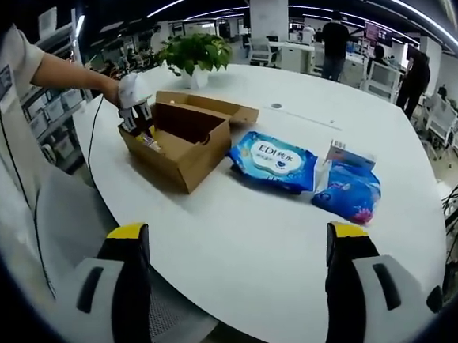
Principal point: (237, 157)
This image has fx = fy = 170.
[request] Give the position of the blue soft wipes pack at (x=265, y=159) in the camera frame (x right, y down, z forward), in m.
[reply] (0.057, 0.013, 0.333)
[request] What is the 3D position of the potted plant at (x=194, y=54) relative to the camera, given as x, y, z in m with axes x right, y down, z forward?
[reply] (-0.193, -0.448, 0.650)
